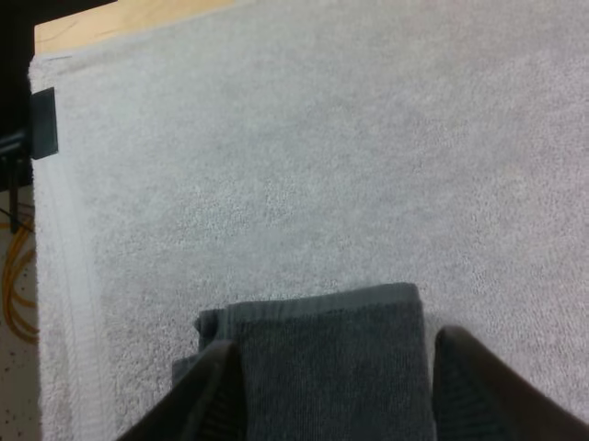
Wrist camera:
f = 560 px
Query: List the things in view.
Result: Dark grey folded cloth, light grey fabric surface, two dark gripper fingers, orange cable, dark equipment, strip of light wood
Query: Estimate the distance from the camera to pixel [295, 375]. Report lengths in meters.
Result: Depth: 0.338 metres.
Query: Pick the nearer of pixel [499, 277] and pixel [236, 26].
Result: Pixel [499, 277] is nearer the lens.
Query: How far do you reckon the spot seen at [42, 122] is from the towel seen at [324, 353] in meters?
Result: Somewhere around 0.309 metres.
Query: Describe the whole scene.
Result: A dark grey folded cloth lies on a light grey, fabric-like surface, between two blurry dark gripper fingers at the bottom of the view. A strip of light wood shows along the top left. Dark equipment and some thin orange cable are visible at the left edge.
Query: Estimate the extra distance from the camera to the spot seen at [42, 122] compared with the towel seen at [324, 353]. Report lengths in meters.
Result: About 0.128 metres further away.
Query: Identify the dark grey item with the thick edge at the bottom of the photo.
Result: It looks like a dark grey folded cloth or towel.
